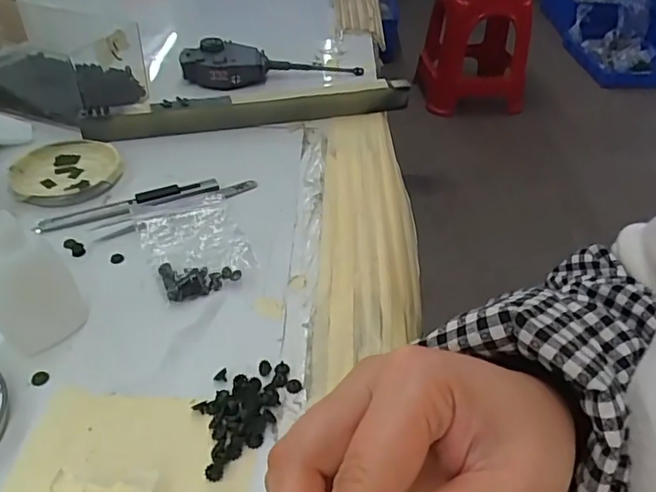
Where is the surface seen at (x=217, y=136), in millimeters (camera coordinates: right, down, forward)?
(-100, -99, 491)

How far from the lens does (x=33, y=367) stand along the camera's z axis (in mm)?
293

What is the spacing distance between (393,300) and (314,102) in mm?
240

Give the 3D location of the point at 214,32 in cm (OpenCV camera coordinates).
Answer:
(-29.7, -56.0, 142.6)

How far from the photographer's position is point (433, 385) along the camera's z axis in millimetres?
168

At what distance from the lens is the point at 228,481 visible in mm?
252

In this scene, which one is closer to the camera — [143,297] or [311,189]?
[143,297]

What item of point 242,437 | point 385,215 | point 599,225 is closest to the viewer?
point 242,437

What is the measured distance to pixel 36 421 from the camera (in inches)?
10.70

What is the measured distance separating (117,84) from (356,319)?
34.2 centimetres

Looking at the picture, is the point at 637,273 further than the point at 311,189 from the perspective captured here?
No

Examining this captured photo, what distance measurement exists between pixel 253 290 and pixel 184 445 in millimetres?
105

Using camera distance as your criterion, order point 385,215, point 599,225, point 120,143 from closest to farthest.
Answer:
point 385,215 < point 120,143 < point 599,225

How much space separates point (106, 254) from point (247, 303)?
4.26 inches

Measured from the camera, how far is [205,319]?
1.066ft

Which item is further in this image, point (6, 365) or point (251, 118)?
point (251, 118)

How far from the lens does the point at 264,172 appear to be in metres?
0.444

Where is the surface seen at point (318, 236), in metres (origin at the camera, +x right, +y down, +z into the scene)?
(-0.007, -0.007, 0.384)

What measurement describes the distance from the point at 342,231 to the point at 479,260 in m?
1.318

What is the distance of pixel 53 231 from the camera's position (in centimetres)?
37.8

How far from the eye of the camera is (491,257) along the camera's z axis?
163.8 cm

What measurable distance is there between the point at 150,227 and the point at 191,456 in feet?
0.569

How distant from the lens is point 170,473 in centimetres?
25.2
